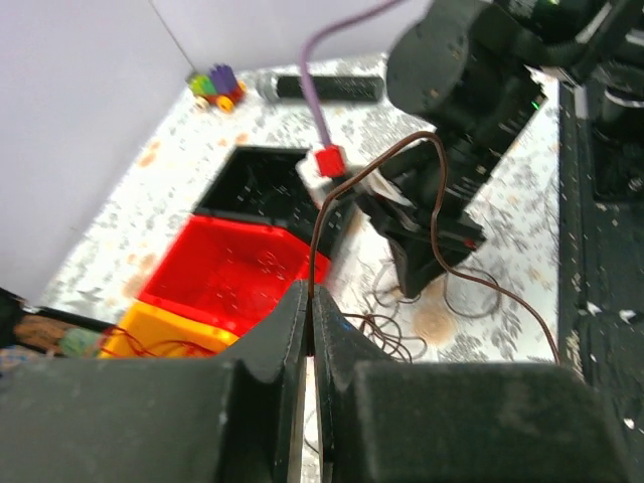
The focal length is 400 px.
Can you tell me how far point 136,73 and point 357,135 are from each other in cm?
48.7

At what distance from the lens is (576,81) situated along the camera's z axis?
0.826ft

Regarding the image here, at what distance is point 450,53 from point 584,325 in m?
0.28

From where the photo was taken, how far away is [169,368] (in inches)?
1.31

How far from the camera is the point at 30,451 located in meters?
0.03

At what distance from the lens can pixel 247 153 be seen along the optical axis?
0.53m

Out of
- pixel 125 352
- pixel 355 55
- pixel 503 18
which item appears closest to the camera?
pixel 503 18

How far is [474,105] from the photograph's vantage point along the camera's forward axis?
0.23m

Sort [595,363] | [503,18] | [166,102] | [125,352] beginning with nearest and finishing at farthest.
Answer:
[503,18]
[595,363]
[125,352]
[166,102]

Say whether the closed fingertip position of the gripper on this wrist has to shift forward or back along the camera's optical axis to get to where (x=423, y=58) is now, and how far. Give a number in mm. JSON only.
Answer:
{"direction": "forward", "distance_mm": 78}

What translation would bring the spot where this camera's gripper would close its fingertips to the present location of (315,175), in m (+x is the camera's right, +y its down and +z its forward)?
(0.002, -0.066, 0.125)

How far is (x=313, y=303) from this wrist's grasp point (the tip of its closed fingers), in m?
0.03

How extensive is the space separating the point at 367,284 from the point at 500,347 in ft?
0.48

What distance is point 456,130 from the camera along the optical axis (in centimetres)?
25.5

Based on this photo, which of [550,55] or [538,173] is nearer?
[550,55]

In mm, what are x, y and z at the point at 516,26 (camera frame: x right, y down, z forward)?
(117, -126, 225)

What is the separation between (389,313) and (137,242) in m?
0.42

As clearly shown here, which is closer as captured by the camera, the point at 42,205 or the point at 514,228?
the point at 514,228

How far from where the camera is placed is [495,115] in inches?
9.89

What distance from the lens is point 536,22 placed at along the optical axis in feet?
0.78

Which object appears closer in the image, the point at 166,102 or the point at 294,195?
the point at 294,195

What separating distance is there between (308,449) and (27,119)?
2.329 feet

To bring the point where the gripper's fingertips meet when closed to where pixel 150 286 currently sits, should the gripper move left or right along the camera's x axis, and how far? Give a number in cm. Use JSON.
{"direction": "left", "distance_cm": 18.2}

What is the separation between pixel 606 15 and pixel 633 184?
248 mm

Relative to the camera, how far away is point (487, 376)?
0.03 meters

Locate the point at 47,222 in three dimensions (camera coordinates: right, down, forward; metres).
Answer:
(-0.436, -0.036, 0.639)

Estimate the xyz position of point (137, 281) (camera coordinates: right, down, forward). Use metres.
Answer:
(-0.255, 0.052, 0.567)
